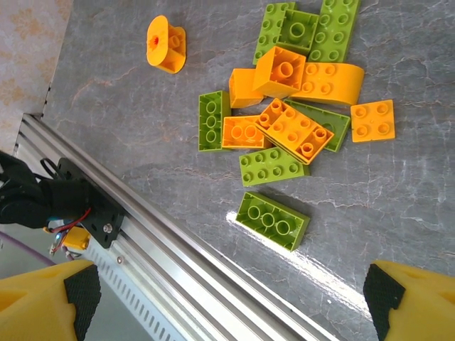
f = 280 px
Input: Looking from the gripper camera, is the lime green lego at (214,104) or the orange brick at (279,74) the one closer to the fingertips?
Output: The orange brick
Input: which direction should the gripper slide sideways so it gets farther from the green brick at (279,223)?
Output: Left
